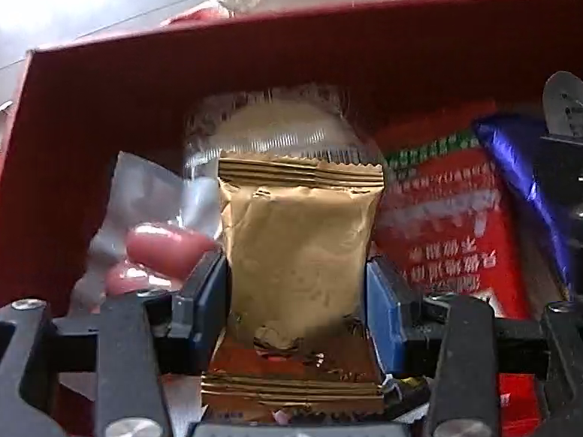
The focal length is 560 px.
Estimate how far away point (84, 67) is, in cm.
21.9
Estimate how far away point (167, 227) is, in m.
0.18
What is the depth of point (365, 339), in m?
0.14
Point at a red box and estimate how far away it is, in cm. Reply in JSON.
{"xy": [403, 58], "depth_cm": 23.4}
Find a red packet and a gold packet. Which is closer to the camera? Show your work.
Red packet: pixel (444, 224), depth ≈ 20.2 cm
Gold packet: pixel (298, 221), depth ≈ 15.0 cm
Compare the depths: 15.0 < 20.2
Answer: gold packet
